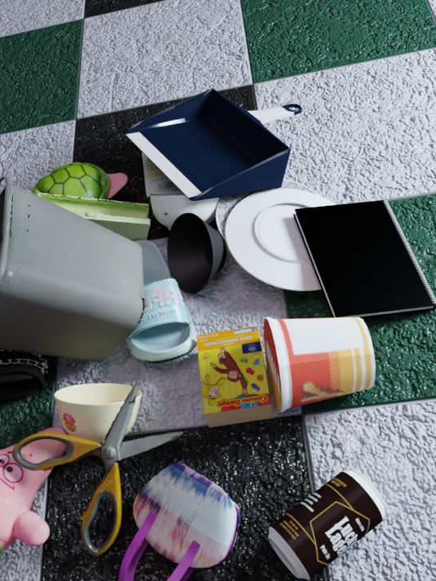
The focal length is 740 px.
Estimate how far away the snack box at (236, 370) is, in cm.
102.2
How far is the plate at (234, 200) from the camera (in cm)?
116.1
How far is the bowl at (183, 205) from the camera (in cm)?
119.9
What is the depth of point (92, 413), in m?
0.969
